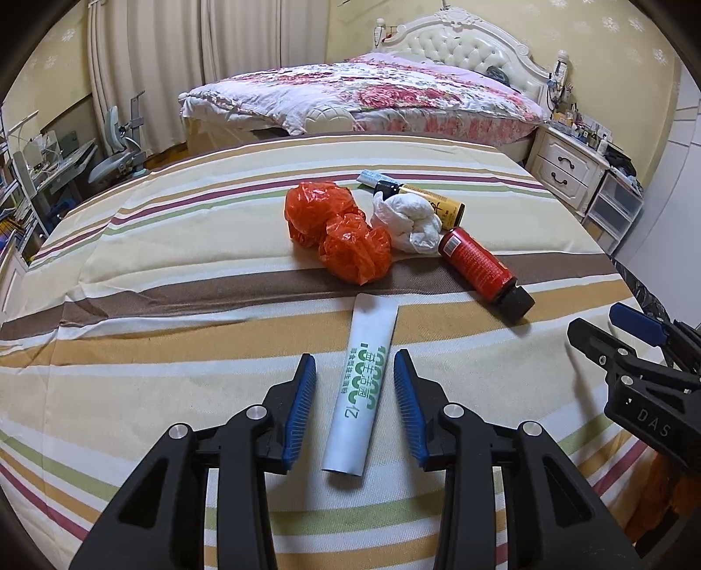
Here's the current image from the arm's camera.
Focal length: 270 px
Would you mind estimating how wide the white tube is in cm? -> 1.8 cm
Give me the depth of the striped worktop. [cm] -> 12.4 cm
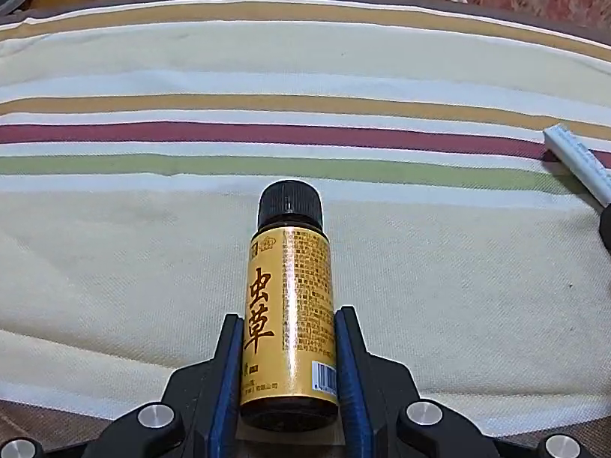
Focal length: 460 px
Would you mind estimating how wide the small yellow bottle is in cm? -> 2.2 cm
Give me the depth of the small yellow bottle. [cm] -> 10.7 cm
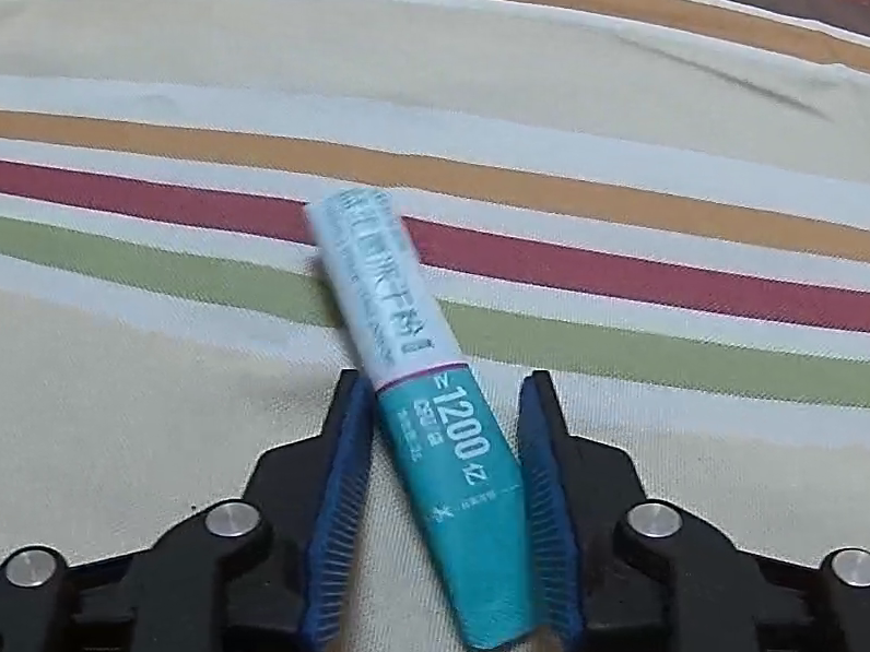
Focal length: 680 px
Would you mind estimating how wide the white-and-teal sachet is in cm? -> 1.9 cm
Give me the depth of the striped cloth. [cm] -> 15.9 cm
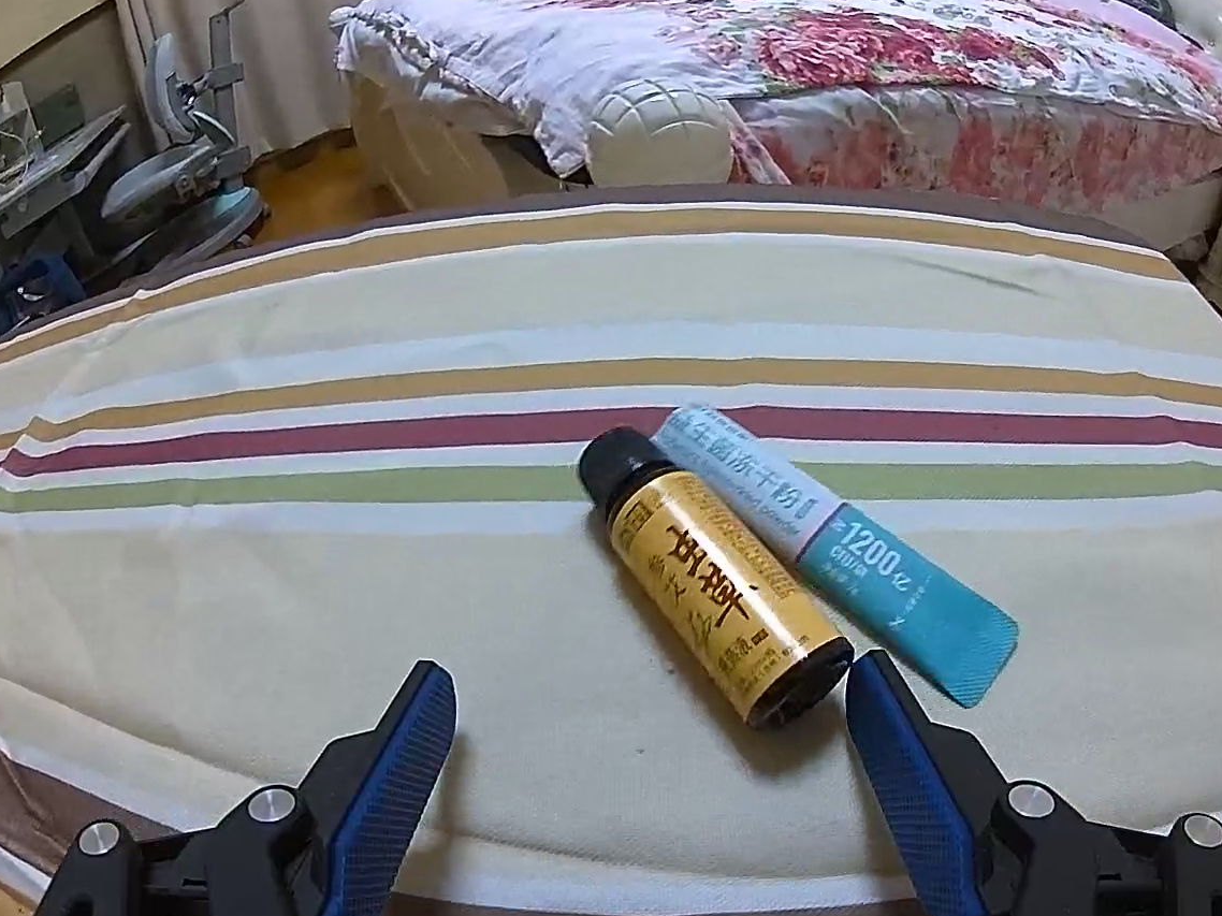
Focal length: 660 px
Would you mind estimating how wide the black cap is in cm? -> 1.8 cm
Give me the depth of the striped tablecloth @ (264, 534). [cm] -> 15.5 cm
